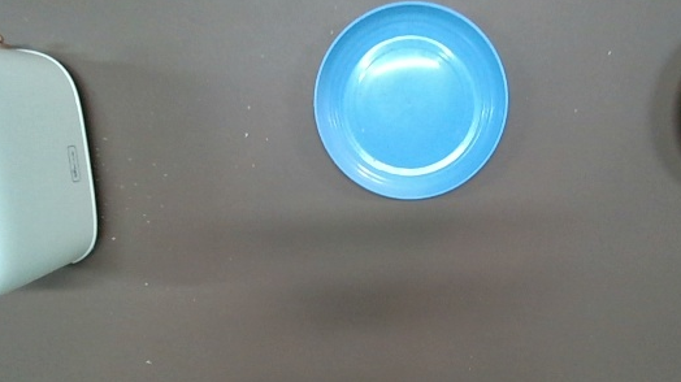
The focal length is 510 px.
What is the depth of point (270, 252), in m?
0.58
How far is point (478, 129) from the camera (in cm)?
53.4
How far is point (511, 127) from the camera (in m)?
0.55
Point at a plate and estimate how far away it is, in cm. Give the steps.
Position in the image: (410, 99)
Edge pixels: (411, 1), (411, 198)
Apparent span = 198 - 1 = 197 px
Real span ≈ 20.1 cm
Depth = focal length * real span / apparent span = 510 * 20.1 / 197 = 52.0 cm
